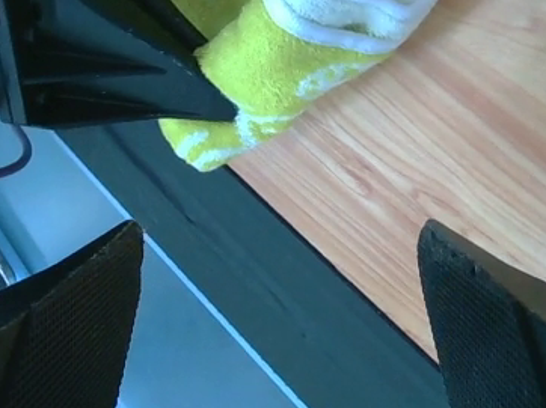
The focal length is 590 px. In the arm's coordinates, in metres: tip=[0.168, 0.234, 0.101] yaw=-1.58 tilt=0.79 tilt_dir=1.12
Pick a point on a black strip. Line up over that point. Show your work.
Black strip: pixel (361, 375)
Going straight down, the gripper lands at: (456, 112)
Gap right in the picture: about -0.027 m
Gap up in the picture: about -0.167 m
Picture right, in the arm's axes = (cos(yaw), sin(yaw)) = (cos(-1.58), sin(-1.58)) = (-0.009, -1.000)
Picture up, in the arm's axes = (-sin(yaw), cos(yaw)) = (1.000, -0.009)
Move = gap right * picture right + gap up * picture up = -0.027 * (-0.009, -1.000) + (-0.167) * (1.000, -0.009) = (-0.167, 0.029) m
Goal = tip + move = (0.168, 0.234) + (-0.167, 0.029) = (0.001, 0.263) m
Length of the move = sqrt((-0.167)^2 + 0.029^2) = 0.169 m
Lined up before the move (within 0.02 m)? 0.169 >= 0.02, so no
